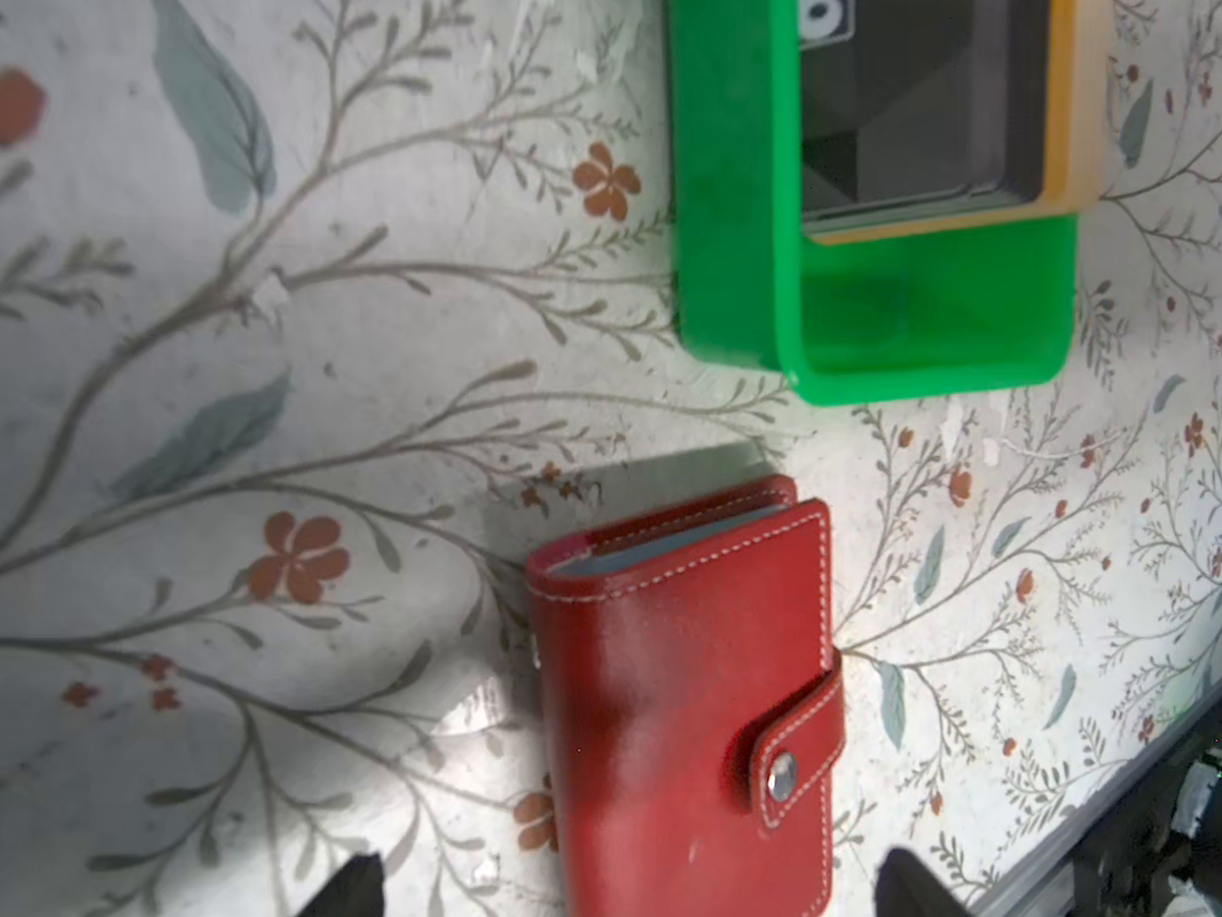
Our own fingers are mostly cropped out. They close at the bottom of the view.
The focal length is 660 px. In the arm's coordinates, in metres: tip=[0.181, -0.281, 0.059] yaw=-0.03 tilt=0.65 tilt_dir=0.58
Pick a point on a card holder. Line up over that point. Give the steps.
Card holder: at (688, 771)
Spot straight below the gripper: (495, 760)
Error right in the picture ≈ 0.034 m
Error up in the picture ≈ -0.003 m
Picture right, in the arm's axes = (cos(yaw), sin(yaw)) = (cos(-0.03), sin(-0.03)) = (1.000, -0.030)
Picture up, in the arm's axes = (-sin(yaw), cos(yaw)) = (0.030, 1.000)
Move = error right × picture right + error up × picture up = 0.034 × (1.000, -0.030) + (-0.003) × (0.030, 1.000) = (0.034, -0.004) m
Target = tip + move = (0.181, -0.281) + (0.034, -0.004) = (0.215, -0.285) m
Distance to move = √(0.034² + (-0.004)²) = 0.034 m
Lined up before moving (within 0.02 m)? 0.034 ≥ 0.02, so no
